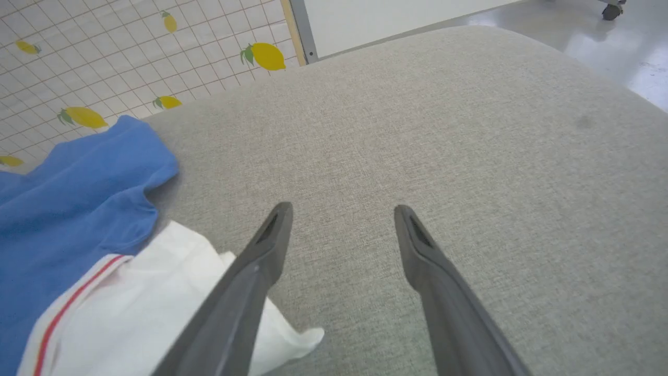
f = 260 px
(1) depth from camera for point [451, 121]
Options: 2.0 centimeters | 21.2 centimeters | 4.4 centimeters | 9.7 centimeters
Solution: 21.2 centimeters
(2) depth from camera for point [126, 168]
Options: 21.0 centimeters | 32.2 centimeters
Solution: 21.0 centimeters
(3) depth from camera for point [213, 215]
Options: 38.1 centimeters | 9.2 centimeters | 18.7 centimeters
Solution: 18.7 centimeters
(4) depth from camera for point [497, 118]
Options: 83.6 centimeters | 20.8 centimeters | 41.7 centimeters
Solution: 20.8 centimeters
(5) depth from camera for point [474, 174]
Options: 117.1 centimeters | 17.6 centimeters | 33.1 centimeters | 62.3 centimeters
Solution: 17.6 centimeters
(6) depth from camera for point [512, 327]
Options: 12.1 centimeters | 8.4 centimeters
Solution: 12.1 centimeters
